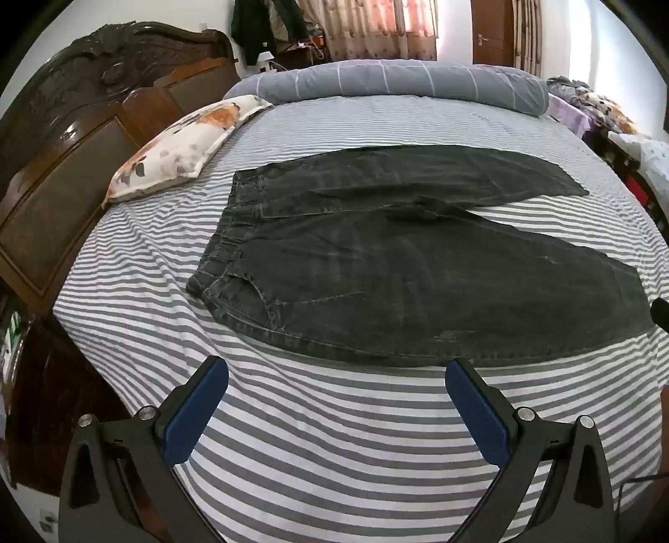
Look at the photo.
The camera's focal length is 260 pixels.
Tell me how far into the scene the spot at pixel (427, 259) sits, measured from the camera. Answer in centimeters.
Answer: 32.4 centimeters from the camera.
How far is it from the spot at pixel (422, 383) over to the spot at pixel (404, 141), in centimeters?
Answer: My estimate is 54.3 centimeters.
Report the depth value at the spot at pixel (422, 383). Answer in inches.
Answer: Approximately 9.4 inches.
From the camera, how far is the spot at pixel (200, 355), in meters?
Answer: Maybe 0.240 meters.
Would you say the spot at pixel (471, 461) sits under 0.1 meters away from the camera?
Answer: no
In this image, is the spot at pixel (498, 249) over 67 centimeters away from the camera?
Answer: no
